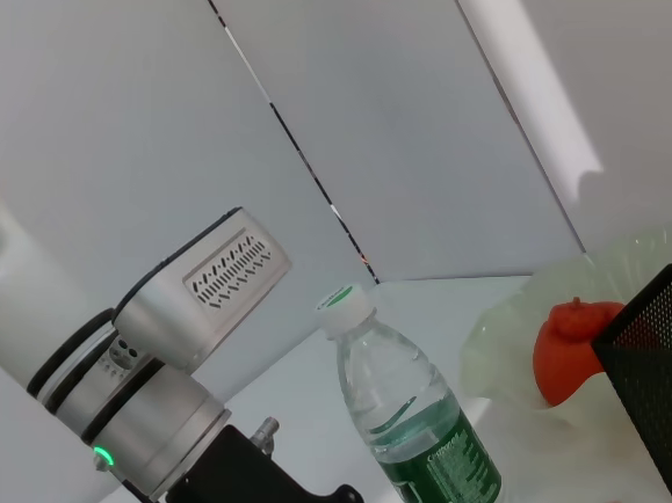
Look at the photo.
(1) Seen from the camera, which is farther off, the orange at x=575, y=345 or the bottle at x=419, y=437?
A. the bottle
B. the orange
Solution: B.
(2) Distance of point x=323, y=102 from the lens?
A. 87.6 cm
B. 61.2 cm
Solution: A.
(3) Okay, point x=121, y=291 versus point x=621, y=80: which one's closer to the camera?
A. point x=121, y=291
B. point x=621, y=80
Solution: B.
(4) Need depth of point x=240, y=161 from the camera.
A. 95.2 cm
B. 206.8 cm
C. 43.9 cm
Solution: A.
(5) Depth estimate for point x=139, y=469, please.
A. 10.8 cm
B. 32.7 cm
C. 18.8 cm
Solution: B.
